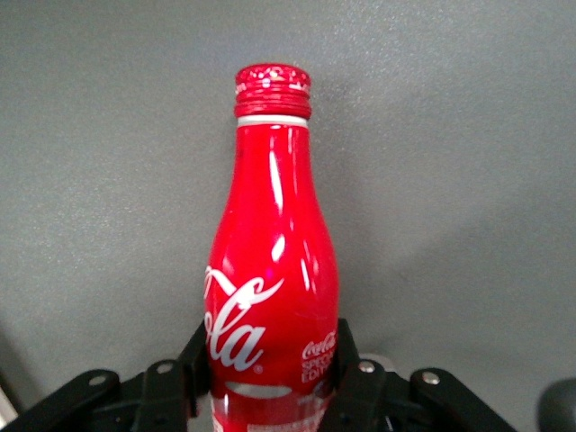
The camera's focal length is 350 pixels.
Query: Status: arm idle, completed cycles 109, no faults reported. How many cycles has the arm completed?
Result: 109 cycles.
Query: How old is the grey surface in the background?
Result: I can't tell from the photo.
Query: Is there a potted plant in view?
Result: No, there isn't.
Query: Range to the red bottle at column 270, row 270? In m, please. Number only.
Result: 0.109
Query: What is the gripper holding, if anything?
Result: A red Coca-Cola bottle.
